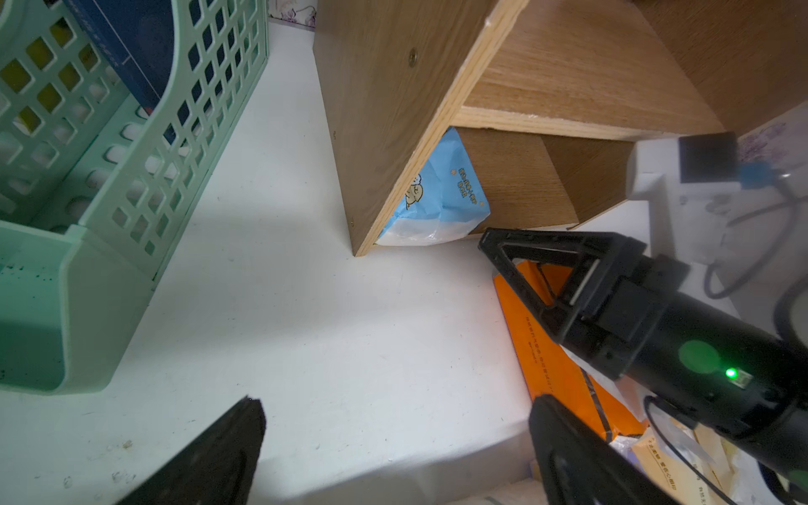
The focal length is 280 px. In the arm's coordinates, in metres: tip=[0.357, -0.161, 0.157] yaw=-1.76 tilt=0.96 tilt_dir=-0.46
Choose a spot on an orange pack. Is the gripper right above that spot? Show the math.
Orange pack: at (547, 362)
Spot straight below the gripper: (331, 399)
Gap right in the image ≈ 0.189 m
Gap up in the image ≈ 0.028 m
Image right, in the arm's axes = (cos(yaw), sin(yaw)) = (cos(-1.76), sin(-1.76)) = (-0.188, -0.982)
Image up, in the arm's axes = (-sin(yaw), cos(yaw)) = (0.982, -0.188)
Move = gap right · image right + gap up · image up = 0.189 · (-0.188, -0.982) + 0.028 · (0.982, -0.188) = (-0.008, -0.191) m
Target = tip + move = (0.357, -0.161) + (-0.008, -0.191) = (0.349, -0.352) m
Length of the move = √((-0.008)² + (-0.191)²) = 0.191 m
Lined up (within 0.02 m)? 0.191 ≥ 0.02, so no
